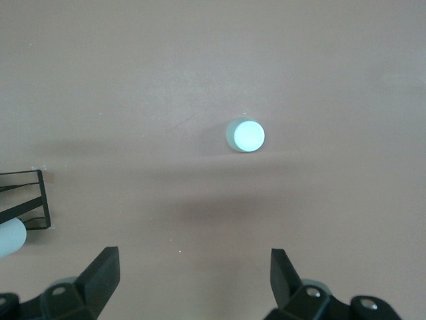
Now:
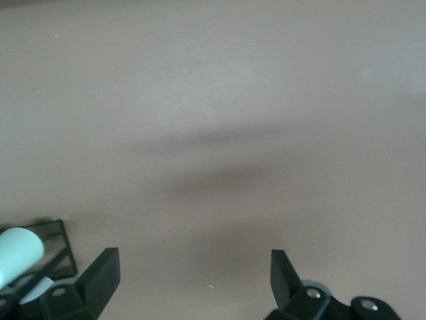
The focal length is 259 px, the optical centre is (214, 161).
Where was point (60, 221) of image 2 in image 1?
[39, 171]
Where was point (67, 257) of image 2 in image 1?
[41, 208]
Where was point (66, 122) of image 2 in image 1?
[55, 75]
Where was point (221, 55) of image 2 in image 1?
[206, 24]
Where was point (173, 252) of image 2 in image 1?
[145, 212]
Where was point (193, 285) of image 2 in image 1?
[162, 249]
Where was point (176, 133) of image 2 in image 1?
[158, 94]
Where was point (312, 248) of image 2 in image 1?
[281, 221]
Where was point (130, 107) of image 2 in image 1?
[117, 66]
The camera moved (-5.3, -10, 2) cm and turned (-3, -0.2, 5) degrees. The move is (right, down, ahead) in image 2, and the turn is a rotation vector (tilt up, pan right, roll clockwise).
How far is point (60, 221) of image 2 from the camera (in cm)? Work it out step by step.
Same point in image 1: (39, 171)
Lens distortion: small
Without the rotation = (39, 171) rotated by (3, 0.2, -5) degrees = (42, 173)
Parallax in y = 173 - 221 = -48 px
Pixels from centre = 173 - 161 = 12 px
Depth = (focal length · move down - pixels from centre · move ahead) / parallax = (259 · (-10) - 12 · 2) / (-48) = (-2590 - 24) / (-48) = -2614 / (-48) = 54.5 cm
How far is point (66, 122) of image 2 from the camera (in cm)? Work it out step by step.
Same point in image 1: (55, 75)
Lens distortion: small
Without the rotation = (55, 75) rotated by (3, 0.2, -5) degrees = (46, 74)
Parallax in y = 74 - 122 = -48 px
Pixels from centre = 74 - 161 = -87 px
Depth = (focal length · move down - pixels from centre · move ahead) / parallax = (259 · (-10) - (-87) · 2) / (-48) = (-2590 - (-174)) / (-48) = -2416 / (-48) = 50.3 cm
